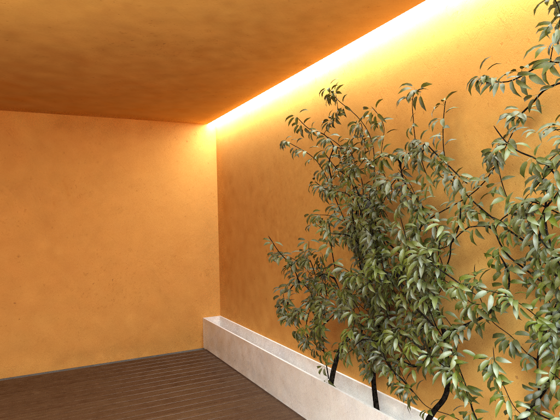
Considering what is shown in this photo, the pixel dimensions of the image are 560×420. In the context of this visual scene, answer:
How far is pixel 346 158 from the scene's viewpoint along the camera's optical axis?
142 inches

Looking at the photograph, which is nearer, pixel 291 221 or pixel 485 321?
pixel 485 321

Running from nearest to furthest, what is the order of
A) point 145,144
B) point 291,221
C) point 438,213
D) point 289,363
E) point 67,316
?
point 438,213, point 289,363, point 291,221, point 67,316, point 145,144

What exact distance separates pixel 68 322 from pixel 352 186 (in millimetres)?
3904

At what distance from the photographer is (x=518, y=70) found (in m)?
2.54

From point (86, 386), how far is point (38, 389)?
0.48 m

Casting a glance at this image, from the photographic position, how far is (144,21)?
3147 mm

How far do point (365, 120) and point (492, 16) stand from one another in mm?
1213

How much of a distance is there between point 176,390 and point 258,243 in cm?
175

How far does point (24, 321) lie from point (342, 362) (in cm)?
373

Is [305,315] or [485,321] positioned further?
[305,315]

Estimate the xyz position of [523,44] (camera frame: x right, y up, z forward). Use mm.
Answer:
(1259, 857, 2512)

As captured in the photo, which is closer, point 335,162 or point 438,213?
point 438,213

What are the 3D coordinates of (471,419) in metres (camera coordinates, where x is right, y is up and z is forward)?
(1.03, -1.13, 2.60)

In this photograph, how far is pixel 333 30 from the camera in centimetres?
338

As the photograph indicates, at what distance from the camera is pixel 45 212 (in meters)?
5.64

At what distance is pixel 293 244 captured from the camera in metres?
4.72

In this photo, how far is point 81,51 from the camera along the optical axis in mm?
3666

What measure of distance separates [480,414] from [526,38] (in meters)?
2.08

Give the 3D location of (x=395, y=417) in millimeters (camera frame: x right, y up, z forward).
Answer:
(813, -1459, 3410)

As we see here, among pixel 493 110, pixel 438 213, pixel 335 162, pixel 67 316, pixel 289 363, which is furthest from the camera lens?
pixel 67 316

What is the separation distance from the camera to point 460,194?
2.89m

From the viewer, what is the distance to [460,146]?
2.88m
